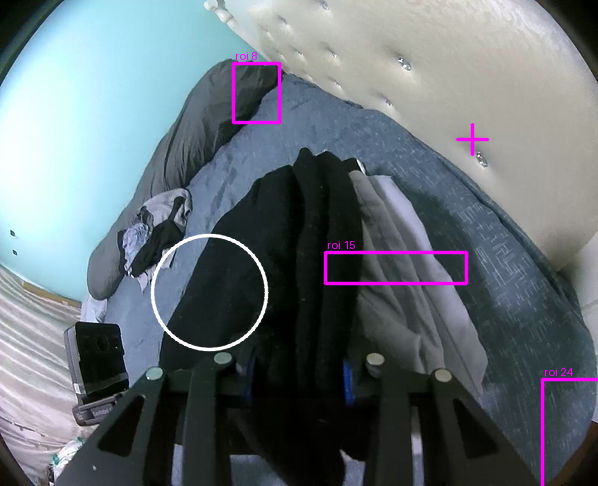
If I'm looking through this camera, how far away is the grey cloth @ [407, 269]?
5.6 inches, roughly.
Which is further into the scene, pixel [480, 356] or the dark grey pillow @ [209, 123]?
The dark grey pillow @ [209, 123] is the farther one.
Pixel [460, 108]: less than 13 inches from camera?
Yes
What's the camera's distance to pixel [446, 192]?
Around 8.9 inches.
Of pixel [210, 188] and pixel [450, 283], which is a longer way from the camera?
Pixel [210, 188] is the more distant one.
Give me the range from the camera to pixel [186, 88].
Roughly 31.3 inches.
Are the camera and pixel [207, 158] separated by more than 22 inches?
Yes
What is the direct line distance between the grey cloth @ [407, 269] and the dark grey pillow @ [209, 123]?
roughly 35.2 inches
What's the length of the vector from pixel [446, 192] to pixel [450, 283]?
That's roughly 5.9 inches.
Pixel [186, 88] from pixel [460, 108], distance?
It comes to 46.2 inches.
